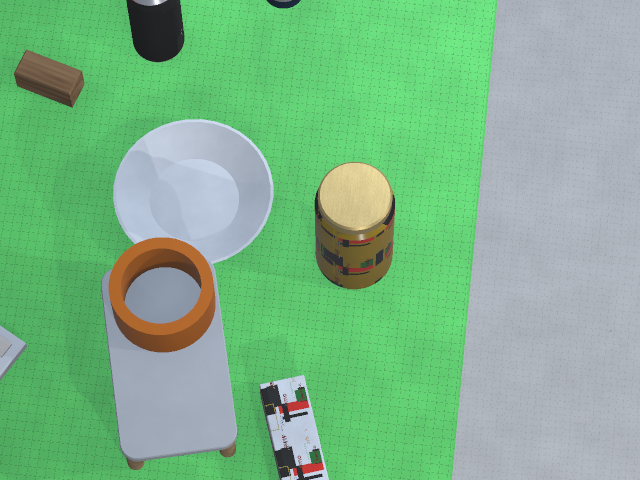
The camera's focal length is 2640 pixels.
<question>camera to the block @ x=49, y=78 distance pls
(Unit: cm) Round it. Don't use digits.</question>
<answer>Two hundred sixty-five centimetres.</answer>
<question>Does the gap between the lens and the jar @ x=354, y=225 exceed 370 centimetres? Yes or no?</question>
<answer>No.</answer>
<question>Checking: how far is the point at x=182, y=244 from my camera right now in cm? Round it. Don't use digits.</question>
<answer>Two hundred fifty centimetres.</answer>
